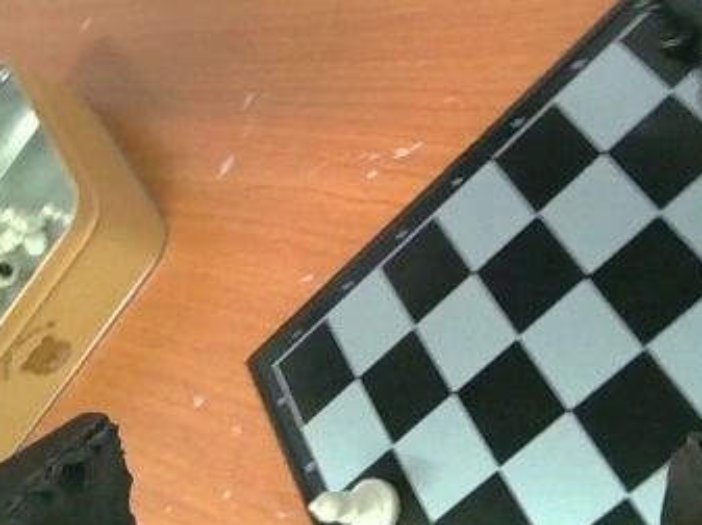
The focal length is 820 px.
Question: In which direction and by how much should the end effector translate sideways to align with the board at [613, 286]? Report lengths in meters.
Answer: 0.070 m right

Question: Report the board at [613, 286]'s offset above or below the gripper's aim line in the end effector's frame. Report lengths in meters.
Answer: 0.084 m down

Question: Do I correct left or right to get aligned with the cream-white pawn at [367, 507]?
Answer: left

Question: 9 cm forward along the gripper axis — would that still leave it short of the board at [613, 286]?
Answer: yes

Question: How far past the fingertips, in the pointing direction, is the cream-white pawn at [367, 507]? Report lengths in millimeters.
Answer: ~128 mm

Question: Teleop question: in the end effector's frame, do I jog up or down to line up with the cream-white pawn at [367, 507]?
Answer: down

